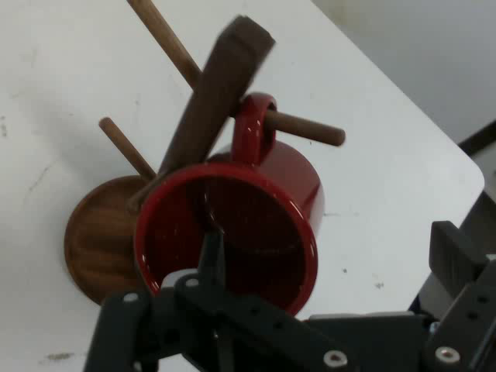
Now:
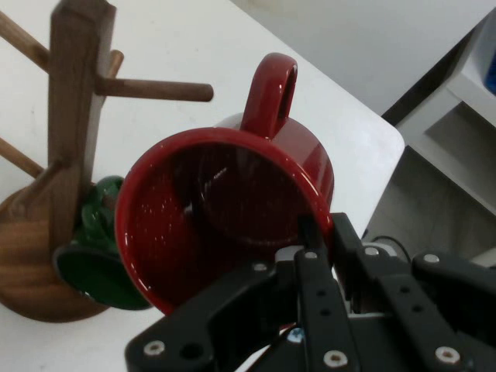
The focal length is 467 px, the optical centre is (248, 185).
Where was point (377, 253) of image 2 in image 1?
on the gripper
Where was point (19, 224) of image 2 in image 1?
[106, 211]
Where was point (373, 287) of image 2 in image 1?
on the gripper
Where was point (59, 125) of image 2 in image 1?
[187, 137]
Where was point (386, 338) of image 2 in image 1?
on the gripper
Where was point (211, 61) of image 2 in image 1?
[300, 78]
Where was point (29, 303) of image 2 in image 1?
[104, 288]
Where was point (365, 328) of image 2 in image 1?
on the gripper
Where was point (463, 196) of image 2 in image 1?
out of view
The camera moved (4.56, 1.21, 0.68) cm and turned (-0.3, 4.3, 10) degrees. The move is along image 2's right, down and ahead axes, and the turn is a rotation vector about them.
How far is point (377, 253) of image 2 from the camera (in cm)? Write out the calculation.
Same point in image 1: it moves with the camera, so can't triangulate
Estimated depth ≈ 15.3 cm
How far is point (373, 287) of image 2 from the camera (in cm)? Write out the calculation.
Same point in image 1: it moves with the camera, so can't triangulate
Estimated depth ≈ 13.2 cm
